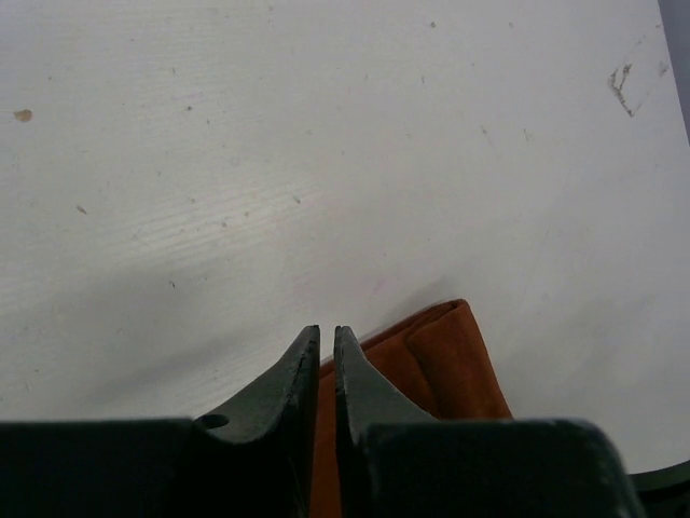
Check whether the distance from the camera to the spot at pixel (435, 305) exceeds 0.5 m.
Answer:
no
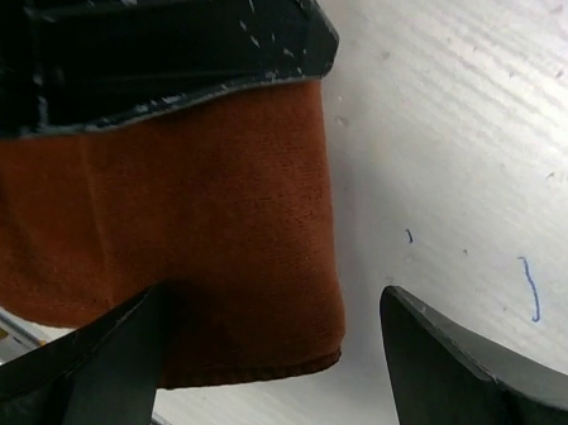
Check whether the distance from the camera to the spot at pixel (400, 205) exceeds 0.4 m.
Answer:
no
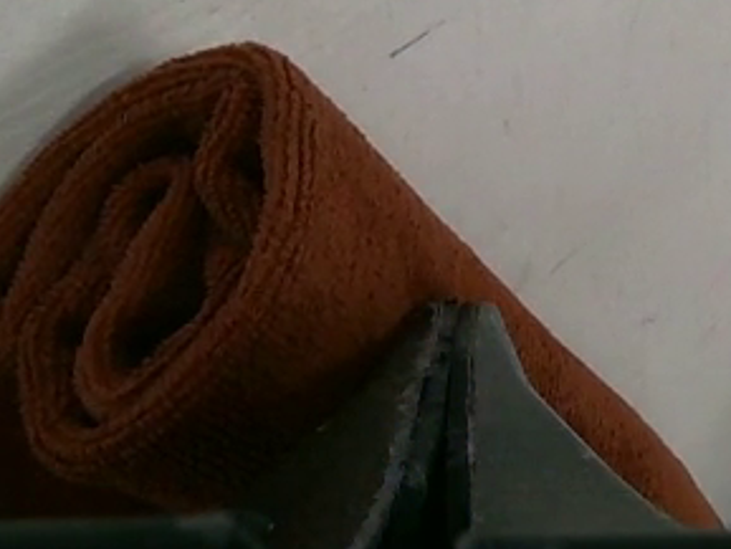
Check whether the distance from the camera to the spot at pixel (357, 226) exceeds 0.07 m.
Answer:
yes
